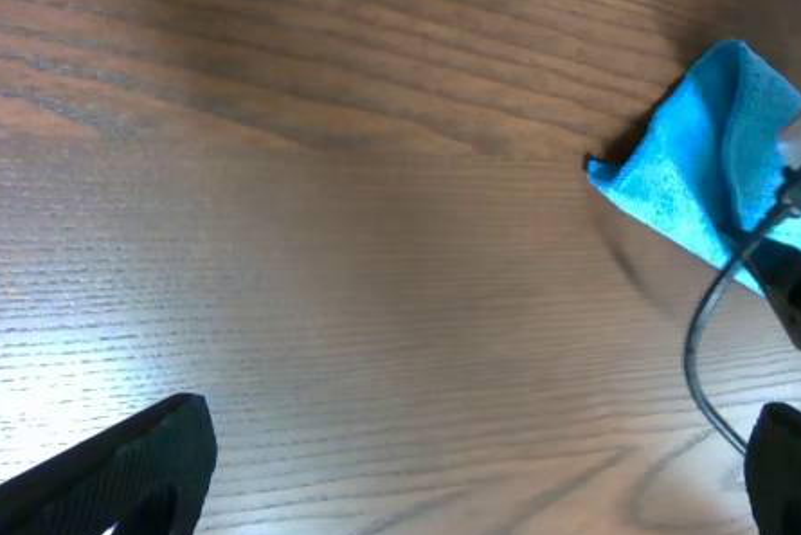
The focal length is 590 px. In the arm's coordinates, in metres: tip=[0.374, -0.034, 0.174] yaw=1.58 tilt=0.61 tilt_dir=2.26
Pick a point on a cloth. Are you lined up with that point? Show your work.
Cloth: pixel (697, 182)
Going straight down, the gripper lands at: (274, 262)
Error right in the picture ≈ 0.228 m
Error up in the picture ≈ 0.034 m
Picture right, in the arm's axes = (cos(yaw), sin(yaw)) = (cos(1.58), sin(1.58)) = (-0.009, 1.000)
Picture up, in the arm's axes = (-sin(yaw), cos(yaw)) = (-1.000, -0.009)
Move = error right × picture right + error up × picture up = 0.228 × (-0.009, 1.000) + 0.034 × (-1.000, -0.009) = (-0.036, 0.228) m
New position = tip + move = (0.374, -0.034) + (-0.036, 0.228) = (0.338, 0.194) m
Length of the move = √((-0.036)² + 0.228²) = 0.231 m
Lined up (within 0.02 m)? 0.231 ≥ 0.02, so no
